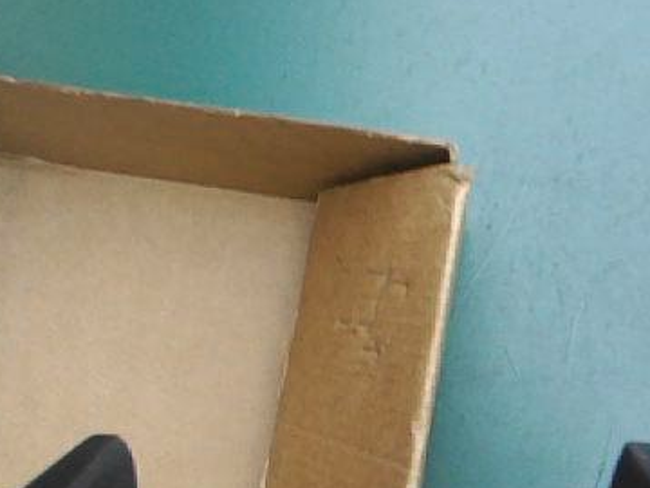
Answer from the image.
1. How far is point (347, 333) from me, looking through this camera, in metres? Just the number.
0.300
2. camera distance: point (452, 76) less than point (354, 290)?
no
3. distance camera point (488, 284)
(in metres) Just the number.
0.358
